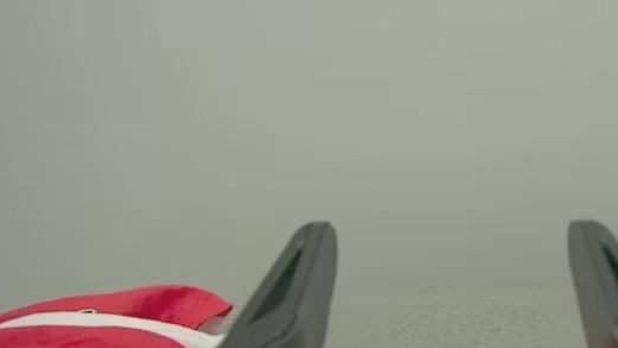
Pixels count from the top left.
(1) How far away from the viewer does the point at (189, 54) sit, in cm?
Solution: Roughly 78 cm
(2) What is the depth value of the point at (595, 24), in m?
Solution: Roughly 0.64 m
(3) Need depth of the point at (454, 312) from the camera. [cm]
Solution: Roughly 42 cm
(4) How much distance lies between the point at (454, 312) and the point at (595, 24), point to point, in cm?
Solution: Roughly 42 cm
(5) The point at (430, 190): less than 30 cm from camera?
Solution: No
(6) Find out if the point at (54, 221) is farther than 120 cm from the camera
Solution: No
